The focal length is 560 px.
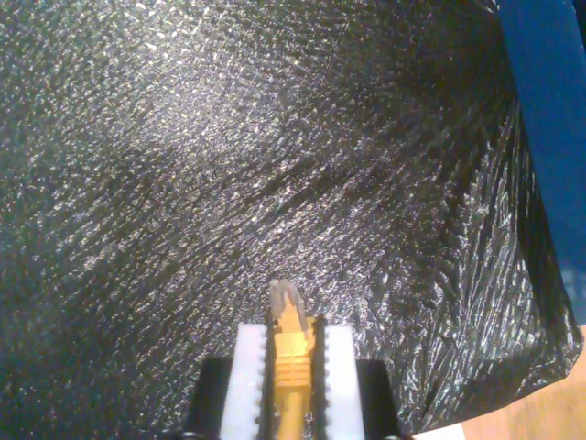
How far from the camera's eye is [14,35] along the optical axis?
32.7cm

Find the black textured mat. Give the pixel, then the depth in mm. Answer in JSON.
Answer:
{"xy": [230, 165], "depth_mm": 345}

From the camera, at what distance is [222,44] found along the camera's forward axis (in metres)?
0.347

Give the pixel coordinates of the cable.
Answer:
(293, 360)

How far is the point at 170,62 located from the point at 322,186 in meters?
0.120

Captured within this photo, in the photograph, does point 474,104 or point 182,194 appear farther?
point 474,104

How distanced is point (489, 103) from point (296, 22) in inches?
5.45

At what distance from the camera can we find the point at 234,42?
1.142 feet

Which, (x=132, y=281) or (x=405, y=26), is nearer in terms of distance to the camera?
(x=132, y=281)

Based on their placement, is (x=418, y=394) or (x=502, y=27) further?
(x=502, y=27)

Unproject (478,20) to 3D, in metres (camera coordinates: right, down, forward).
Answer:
(0.119, -0.132, 0.376)

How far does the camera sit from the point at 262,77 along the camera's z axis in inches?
13.80

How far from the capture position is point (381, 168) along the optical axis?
0.359 m

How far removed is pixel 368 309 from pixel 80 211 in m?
0.183

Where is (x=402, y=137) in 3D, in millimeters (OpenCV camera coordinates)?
(66, -52, 363)

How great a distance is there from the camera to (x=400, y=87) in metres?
0.364

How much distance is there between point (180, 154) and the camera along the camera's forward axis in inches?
13.40

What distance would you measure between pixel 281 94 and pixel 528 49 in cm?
19.2

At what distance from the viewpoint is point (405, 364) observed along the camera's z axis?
0.350 meters
